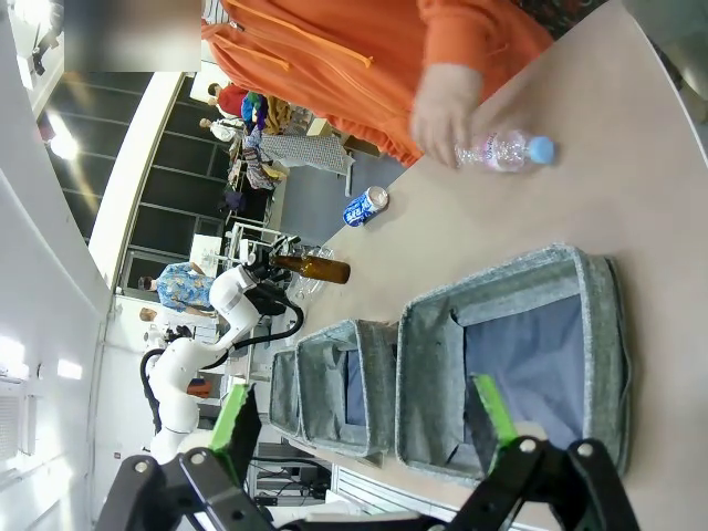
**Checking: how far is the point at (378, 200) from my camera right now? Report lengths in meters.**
Approximately 0.816 meters.

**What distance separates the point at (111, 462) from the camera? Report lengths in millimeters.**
Maybe 4330 millimeters.

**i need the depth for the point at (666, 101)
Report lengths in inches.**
11.2 inches, roughly.

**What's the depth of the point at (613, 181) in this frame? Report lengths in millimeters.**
It's 347 millimeters away.

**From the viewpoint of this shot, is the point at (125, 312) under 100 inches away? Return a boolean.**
False

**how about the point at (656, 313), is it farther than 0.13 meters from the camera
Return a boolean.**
True

